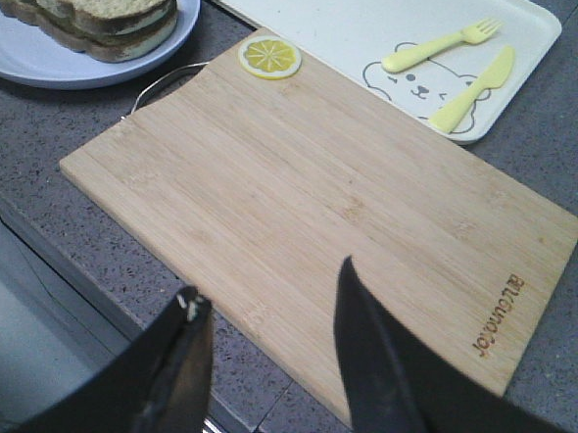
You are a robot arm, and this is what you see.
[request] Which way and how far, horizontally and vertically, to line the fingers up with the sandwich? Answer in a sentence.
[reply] To point right at the sandwich, I need to shift 134 mm to the left and 66 mm up.
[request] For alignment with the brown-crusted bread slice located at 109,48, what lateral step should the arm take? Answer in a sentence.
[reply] To line the gripper up with the brown-crusted bread slice located at 109,48, it needs to move 142 mm to the left.
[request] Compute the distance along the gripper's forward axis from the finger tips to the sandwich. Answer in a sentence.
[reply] Depth-wise, along the approach, the sandwich lies in front of the fingers by 335 mm.
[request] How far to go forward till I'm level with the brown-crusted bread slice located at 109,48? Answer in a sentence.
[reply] The fingertips would come level with the brown-crusted bread slice located at 109,48 after a forward move of 352 mm.
